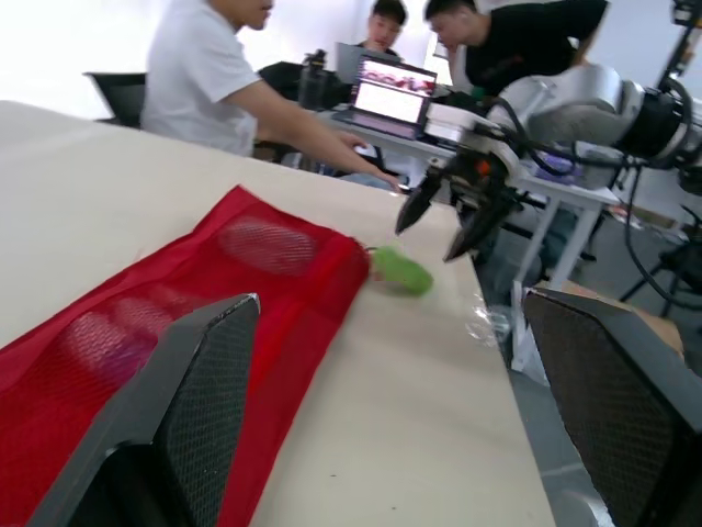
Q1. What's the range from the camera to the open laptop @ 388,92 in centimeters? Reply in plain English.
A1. The distance between the lens and the open laptop @ 388,92 is 140.4 centimeters.

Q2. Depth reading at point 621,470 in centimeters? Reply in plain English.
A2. Looking through the camera, point 621,470 is about 6.8 centimeters away.

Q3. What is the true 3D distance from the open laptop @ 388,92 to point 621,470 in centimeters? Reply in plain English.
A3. The segment joining the open laptop @ 388,92 and point 621,470 has a length of 146.6 centimeters.

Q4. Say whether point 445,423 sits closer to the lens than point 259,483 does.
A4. nope

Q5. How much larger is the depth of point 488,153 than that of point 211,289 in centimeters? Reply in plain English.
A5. The depth of point 488,153 exceeds that of point 211,289 by 6.5 centimeters.

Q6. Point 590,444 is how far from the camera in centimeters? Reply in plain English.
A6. From the lens, point 590,444 is about 7.7 centimeters away.

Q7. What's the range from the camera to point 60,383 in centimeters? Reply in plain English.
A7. As far as I can tell, point 60,383 is 23.0 centimeters from the camera.

